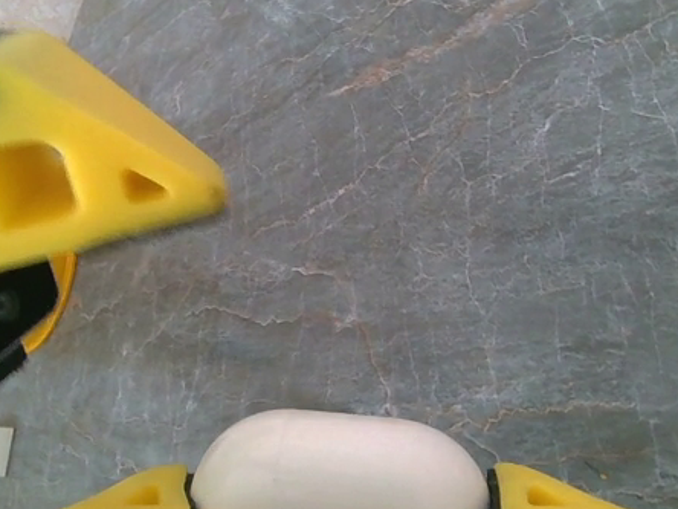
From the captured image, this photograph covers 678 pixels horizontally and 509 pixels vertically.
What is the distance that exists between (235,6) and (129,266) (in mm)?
158

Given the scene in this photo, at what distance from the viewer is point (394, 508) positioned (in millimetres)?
74

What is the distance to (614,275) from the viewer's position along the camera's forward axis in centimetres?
15.7

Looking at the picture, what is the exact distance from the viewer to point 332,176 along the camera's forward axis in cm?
24.4

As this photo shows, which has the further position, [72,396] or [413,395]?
[72,396]

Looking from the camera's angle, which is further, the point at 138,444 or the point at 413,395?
the point at 138,444

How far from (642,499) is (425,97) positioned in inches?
5.91

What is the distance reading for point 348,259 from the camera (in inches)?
8.84

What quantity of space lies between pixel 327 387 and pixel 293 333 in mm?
29

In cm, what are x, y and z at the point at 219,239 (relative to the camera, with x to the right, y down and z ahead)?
(-5.7, -0.7, 28.4)

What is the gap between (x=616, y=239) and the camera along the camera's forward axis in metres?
0.160

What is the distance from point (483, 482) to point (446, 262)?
4.63 inches

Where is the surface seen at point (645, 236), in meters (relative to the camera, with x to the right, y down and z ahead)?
(0.081, -0.005, 0.155)

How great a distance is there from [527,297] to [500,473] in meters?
0.093

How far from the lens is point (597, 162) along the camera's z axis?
170 millimetres

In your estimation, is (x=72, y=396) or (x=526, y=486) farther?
(x=72, y=396)

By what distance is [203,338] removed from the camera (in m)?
0.270

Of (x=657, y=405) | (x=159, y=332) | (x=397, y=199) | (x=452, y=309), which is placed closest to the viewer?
(x=657, y=405)

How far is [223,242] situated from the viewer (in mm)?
282

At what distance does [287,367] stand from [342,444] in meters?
0.151

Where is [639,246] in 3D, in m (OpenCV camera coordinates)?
(0.079, -0.002, 0.155)

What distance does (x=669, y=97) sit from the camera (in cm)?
16.2

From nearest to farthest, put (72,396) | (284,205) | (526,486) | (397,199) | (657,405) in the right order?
1. (526,486)
2. (657,405)
3. (397,199)
4. (284,205)
5. (72,396)
